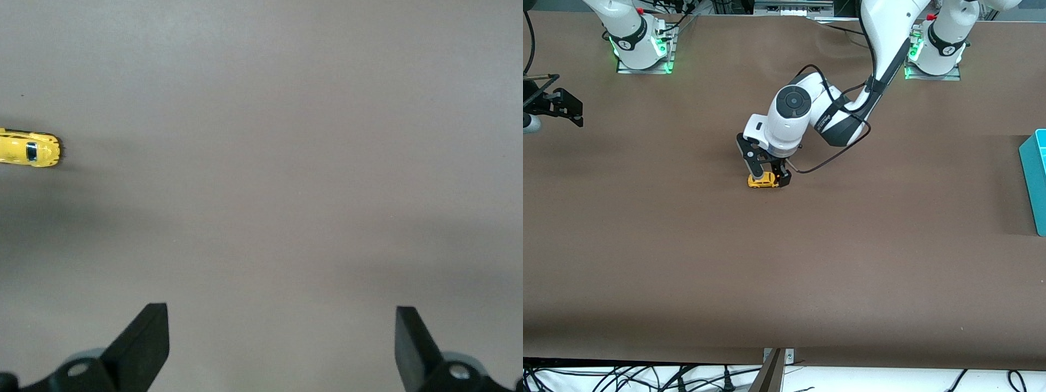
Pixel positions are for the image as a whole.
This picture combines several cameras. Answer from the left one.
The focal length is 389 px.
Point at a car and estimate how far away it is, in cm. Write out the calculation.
Pixel: (23, 146)
Endpoints: (22, 164), (26, 131)
Apparent size = sqrt((26 - 22)**2 + (164 - 131)**2) = 33 px
Real size ~ 4.5 cm
Distance from the camera = focal length * real size / apparent size = 389 * 4.5 / 33 = 53.0 cm
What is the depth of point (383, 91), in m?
0.520
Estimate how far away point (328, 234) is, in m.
0.557
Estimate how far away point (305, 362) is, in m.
0.597
